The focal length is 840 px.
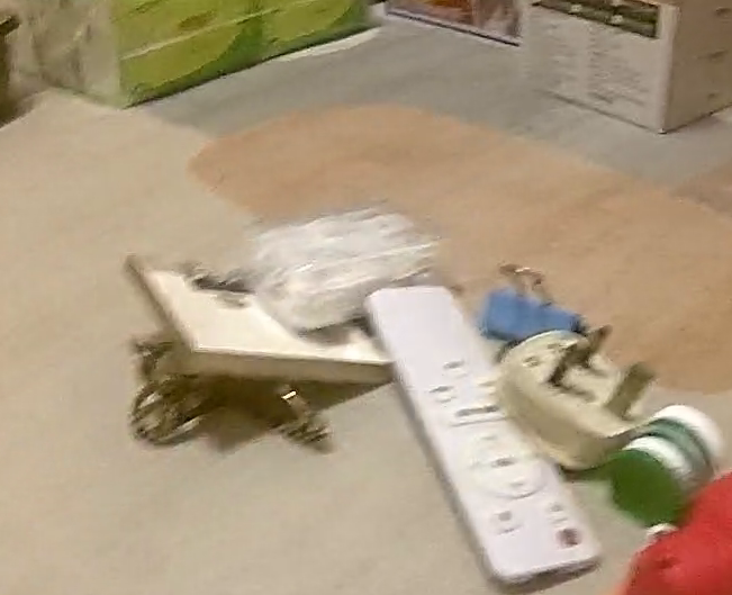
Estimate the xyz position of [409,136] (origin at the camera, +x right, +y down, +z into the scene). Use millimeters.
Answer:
(28, -106, 543)

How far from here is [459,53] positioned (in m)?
0.694

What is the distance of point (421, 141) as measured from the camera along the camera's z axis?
0.538 m

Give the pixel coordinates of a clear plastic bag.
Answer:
(339, 262)

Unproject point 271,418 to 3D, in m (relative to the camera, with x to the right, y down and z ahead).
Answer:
(-0.037, 0.046, 0.320)

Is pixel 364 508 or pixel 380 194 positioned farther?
pixel 380 194

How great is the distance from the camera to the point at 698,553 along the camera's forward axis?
0.217m

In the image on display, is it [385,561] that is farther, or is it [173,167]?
[173,167]

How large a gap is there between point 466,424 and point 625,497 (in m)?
0.062

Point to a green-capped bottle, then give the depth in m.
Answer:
[658, 467], 0.258 m

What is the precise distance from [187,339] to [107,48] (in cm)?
38.6

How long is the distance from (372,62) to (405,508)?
1.550ft

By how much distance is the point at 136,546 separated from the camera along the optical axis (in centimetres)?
27.2

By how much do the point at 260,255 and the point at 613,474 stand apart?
0.178 m

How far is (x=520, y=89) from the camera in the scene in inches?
24.31

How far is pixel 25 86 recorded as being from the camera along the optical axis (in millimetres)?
701

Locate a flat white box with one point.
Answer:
(253, 330)

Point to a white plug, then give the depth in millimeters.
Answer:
[569, 394], 288 millimeters

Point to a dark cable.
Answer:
(198, 403)

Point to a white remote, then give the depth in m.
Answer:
(485, 433), 0.290 m

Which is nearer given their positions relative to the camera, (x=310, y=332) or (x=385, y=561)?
(x=385, y=561)

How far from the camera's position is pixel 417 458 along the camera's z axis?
0.991 feet

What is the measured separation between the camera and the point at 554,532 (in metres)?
0.259
